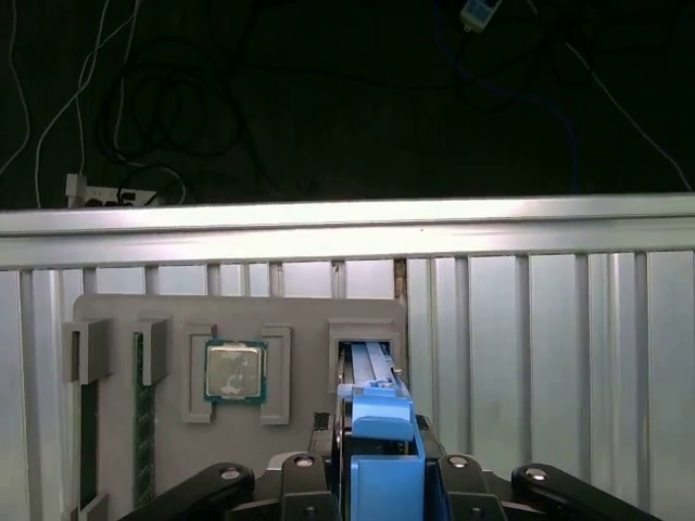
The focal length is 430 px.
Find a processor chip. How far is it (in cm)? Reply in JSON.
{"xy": [236, 370], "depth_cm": 25.6}
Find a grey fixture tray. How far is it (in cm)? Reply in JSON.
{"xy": [294, 315], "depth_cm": 26.8}
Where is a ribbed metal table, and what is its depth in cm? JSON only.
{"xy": [543, 327], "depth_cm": 28.3}
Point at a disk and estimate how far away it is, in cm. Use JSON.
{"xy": [382, 417], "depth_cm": 12.9}
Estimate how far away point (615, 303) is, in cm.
28.4
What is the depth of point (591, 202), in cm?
27.9
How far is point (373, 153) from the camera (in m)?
1.12
